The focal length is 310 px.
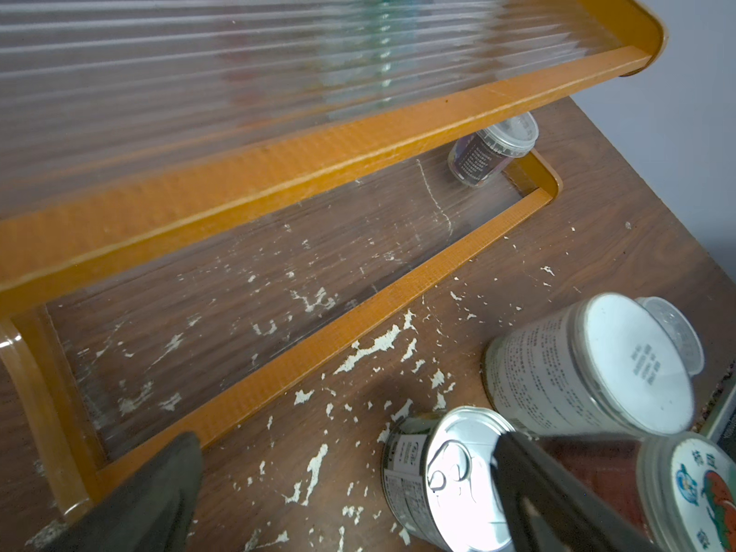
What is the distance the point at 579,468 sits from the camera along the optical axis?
24.5 cm

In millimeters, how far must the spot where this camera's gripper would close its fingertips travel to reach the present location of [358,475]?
141

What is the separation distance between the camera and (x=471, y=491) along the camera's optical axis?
17.8cm

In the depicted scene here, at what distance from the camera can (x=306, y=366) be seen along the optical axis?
206 mm

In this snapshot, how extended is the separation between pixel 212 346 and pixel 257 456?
0.244ft

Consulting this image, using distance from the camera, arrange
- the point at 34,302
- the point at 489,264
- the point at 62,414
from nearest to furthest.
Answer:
the point at 34,302
the point at 62,414
the point at 489,264

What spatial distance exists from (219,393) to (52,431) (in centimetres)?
8.2

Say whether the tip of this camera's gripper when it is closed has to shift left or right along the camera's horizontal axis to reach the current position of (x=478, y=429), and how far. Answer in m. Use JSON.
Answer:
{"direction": "right", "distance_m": 0.073}

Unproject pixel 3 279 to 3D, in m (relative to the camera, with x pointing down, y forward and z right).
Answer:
(0.001, 0.060, -0.077)

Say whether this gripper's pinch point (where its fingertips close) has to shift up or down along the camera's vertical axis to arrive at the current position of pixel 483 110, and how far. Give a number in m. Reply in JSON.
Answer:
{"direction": "up", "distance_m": 0.123}

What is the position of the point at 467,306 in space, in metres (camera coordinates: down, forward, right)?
(0.027, 0.306, 0.094)

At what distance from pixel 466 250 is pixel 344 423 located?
184 mm

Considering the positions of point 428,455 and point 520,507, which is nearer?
point 520,507

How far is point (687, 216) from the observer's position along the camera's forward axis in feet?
1.796

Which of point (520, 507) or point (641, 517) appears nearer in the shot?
point (520, 507)

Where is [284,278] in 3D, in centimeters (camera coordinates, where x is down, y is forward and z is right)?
(0.1, 24.8, -6.9)

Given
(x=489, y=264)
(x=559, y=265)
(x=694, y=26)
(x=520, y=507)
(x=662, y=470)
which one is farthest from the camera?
(x=694, y=26)

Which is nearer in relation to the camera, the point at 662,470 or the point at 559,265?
the point at 662,470

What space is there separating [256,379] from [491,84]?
0.210m

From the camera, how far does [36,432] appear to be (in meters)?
0.132

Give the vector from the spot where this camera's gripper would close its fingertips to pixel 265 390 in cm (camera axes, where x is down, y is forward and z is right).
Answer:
(1.8, 9.6, -5.7)

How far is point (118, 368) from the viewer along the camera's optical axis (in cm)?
18.4

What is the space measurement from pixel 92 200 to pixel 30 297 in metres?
0.025

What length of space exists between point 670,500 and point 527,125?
0.284 meters

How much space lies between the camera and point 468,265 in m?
0.328

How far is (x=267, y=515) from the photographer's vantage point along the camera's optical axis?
18.6 centimetres

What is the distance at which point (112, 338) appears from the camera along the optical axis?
18.9 centimetres
